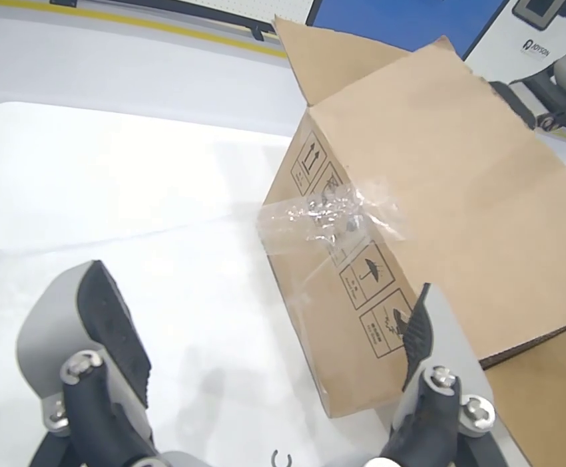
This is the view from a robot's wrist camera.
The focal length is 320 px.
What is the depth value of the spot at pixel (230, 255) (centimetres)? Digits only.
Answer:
35.8
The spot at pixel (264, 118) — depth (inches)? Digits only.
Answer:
68.8
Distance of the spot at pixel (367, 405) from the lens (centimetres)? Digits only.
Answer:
23.7
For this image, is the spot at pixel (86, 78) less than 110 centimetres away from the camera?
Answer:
nope
